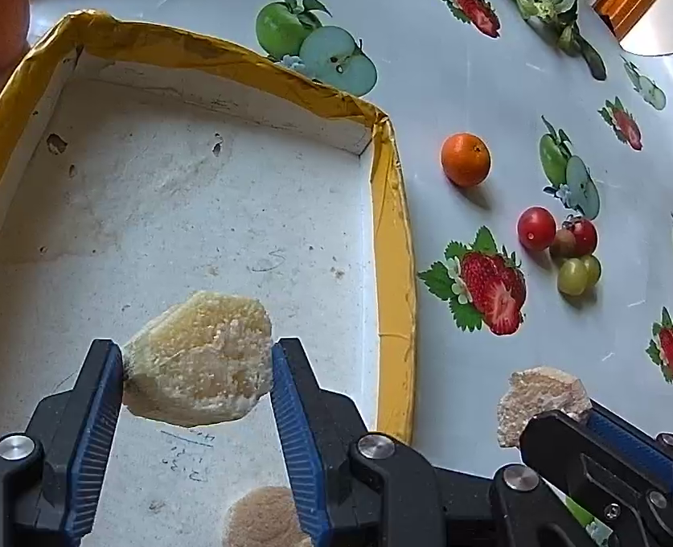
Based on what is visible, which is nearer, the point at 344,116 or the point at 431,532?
the point at 431,532

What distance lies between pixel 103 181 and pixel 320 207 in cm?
11.6

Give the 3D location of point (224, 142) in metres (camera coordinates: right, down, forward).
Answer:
(-0.059, -0.071, 0.256)

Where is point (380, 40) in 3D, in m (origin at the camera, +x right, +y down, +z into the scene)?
(0.041, -0.170, 0.342)

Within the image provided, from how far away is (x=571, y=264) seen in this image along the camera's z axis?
1.114 ft

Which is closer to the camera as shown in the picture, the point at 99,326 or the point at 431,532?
the point at 431,532

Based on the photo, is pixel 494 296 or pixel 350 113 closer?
pixel 350 113

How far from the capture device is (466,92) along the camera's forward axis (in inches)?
14.52

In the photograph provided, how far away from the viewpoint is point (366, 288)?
258 mm

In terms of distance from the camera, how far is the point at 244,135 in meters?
0.264

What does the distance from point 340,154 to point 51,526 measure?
0.258m

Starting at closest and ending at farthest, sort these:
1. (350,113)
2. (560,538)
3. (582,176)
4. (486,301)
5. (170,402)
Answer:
(560,538) < (170,402) < (350,113) < (486,301) < (582,176)

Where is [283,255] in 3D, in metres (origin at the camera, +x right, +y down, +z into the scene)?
(-0.027, -0.009, 0.247)

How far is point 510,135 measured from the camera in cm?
38.1

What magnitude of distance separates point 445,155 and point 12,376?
284 millimetres

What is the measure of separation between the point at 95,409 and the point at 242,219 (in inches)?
6.57

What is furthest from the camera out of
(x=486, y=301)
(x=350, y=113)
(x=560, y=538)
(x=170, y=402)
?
(x=486, y=301)

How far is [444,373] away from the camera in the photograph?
26.8 centimetres

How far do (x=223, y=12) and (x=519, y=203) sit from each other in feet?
0.837

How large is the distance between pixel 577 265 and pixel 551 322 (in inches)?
1.86

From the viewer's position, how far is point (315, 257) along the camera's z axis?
0.835 feet

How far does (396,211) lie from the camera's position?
0.810ft

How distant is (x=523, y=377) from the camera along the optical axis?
14.5cm
